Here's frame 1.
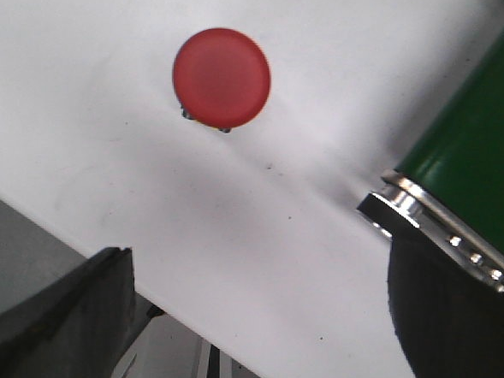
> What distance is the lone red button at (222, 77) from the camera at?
Estimated at 0.159 m.
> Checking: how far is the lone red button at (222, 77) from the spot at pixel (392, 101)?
Around 0.128 m, point to point.
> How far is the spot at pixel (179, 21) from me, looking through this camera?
Its depth is about 0.226 m.
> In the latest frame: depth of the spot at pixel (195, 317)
The spot at pixel (195, 317) sits about 0.255 m away.
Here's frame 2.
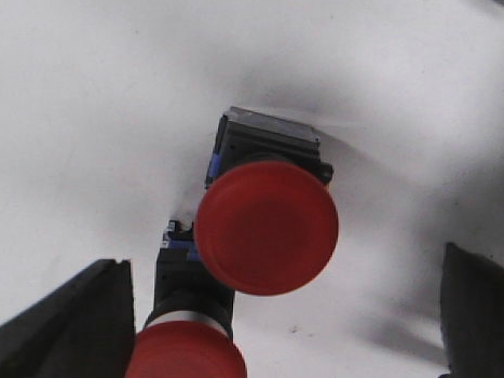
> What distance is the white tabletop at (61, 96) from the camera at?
Maybe 0.203 m.
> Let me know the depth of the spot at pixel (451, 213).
I'd estimate 0.219 m.
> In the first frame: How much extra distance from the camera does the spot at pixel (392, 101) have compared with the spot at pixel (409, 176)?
I'd say 0.061 m.
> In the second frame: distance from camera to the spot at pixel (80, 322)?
Estimated at 0.093 m.
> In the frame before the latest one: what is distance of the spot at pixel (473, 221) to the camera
It's 0.187 m away.
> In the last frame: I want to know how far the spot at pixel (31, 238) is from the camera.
About 0.224 m from the camera.
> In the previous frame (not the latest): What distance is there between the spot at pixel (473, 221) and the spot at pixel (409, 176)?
My estimate is 0.036 m.
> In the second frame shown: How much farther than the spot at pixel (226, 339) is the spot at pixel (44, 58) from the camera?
I'd say 0.043 m.
